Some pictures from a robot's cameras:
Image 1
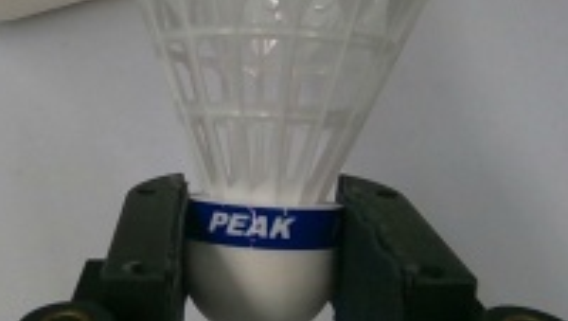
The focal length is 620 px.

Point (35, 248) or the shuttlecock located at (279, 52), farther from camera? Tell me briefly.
The more distant is point (35, 248).
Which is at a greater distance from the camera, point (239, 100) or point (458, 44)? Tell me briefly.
The farther one is point (458, 44).
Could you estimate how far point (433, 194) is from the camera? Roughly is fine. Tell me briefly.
It's roughly 241 mm from the lens.
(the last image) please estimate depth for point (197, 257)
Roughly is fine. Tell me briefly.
Approximately 89 mm.
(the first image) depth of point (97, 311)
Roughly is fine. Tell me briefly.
Somewhere near 67 mm.
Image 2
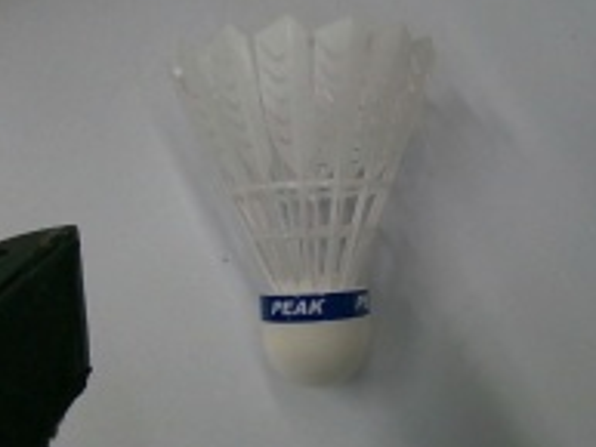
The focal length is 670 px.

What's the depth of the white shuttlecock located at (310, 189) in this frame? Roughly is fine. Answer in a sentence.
The camera is 145 mm from the white shuttlecock located at (310, 189).
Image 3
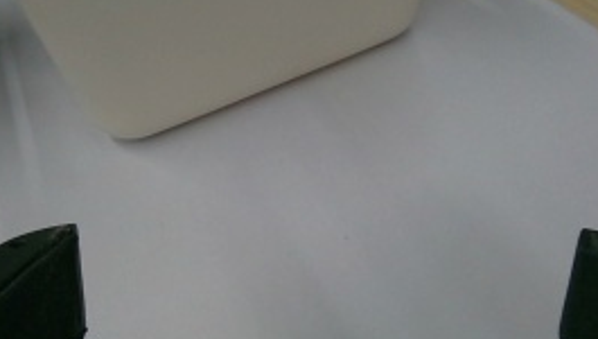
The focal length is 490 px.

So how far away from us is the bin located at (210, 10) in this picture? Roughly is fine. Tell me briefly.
I'd estimate 266 mm.
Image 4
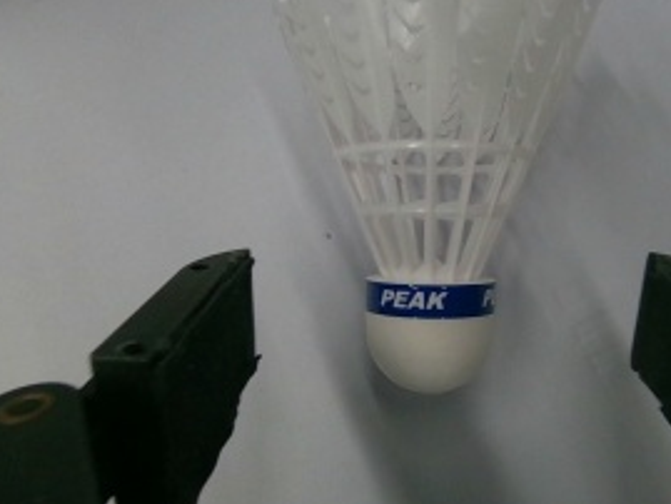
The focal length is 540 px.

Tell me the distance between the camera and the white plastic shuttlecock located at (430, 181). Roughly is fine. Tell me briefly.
About 92 mm.
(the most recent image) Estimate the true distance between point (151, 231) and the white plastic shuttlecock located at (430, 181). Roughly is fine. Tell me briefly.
That's roughly 83 mm.
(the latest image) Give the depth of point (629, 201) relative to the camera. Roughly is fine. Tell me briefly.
The camera is 118 mm from point (629, 201).
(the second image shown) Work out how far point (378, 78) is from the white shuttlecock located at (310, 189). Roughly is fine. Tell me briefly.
About 28 mm.
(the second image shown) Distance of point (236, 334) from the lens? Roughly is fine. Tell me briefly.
It's 178 mm away.
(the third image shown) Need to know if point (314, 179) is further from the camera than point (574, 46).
no
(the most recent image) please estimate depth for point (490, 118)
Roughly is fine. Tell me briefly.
It's 89 mm away.
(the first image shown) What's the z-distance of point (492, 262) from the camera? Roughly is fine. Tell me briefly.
Looks like 233 mm.
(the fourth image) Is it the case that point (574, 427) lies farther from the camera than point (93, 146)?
no
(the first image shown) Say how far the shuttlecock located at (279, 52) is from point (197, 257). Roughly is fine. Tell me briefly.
Around 32 mm.
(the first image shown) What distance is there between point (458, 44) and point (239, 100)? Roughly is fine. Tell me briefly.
It's about 204 mm.
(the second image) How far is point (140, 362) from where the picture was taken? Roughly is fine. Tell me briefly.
It's 180 mm away.
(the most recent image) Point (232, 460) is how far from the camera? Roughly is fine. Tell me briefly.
About 125 mm.
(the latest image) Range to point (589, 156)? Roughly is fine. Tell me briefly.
Roughly 122 mm.
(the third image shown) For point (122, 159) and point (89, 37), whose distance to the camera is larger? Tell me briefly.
point (122, 159)
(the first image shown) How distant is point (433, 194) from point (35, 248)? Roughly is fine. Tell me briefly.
It comes to 150 mm.
